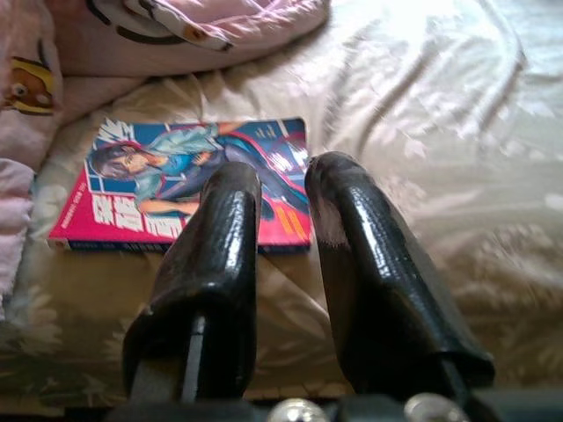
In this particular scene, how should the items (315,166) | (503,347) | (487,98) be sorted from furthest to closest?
(487,98) > (503,347) > (315,166)

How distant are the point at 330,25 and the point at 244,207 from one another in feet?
1.83

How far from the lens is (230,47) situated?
0.43 m

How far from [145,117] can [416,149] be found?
0.30m

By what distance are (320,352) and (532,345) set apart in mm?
217

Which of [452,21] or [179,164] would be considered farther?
[452,21]

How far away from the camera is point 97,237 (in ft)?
0.91

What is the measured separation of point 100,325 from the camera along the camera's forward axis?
0.28 metres

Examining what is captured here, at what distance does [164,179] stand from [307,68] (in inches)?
10.09

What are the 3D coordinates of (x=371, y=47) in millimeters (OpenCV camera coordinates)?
(135, -231, 504)

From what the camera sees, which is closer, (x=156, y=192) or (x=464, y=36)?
(x=156, y=192)

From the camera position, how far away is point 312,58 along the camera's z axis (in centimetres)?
47.9

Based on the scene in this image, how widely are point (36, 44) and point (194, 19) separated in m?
0.18

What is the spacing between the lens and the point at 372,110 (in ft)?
1.33

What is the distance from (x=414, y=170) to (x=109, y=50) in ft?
1.18

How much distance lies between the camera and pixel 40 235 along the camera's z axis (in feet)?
0.97

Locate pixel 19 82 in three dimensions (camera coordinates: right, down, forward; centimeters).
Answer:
(-25.0, -12.1, 34.0)

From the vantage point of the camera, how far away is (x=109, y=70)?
0.41 meters

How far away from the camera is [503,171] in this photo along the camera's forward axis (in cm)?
34.2

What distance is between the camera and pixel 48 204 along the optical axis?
0.31 m

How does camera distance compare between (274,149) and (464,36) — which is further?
(464,36)

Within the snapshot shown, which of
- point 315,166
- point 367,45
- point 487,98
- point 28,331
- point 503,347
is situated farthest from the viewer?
point 367,45

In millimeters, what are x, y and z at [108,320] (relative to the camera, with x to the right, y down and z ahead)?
(-136, 91, 282)
